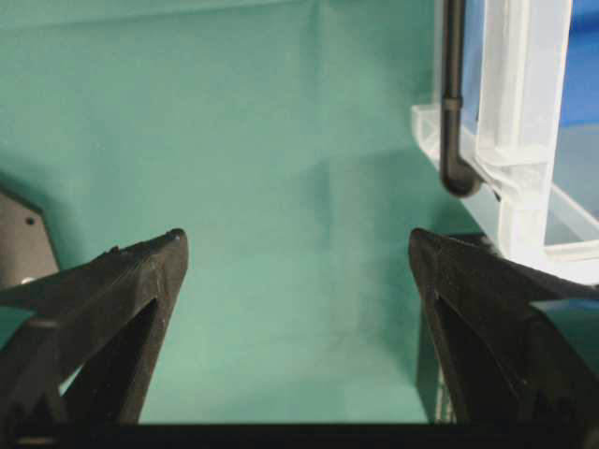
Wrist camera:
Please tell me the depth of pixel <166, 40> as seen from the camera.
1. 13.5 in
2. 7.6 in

1.

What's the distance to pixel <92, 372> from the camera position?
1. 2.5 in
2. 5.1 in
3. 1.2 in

2.

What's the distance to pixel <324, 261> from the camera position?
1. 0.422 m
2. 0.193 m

1.

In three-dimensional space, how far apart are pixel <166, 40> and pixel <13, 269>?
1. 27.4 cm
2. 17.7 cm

2.

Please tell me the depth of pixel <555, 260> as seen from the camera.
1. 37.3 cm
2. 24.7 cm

2.

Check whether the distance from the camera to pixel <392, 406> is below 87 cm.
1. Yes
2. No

1.

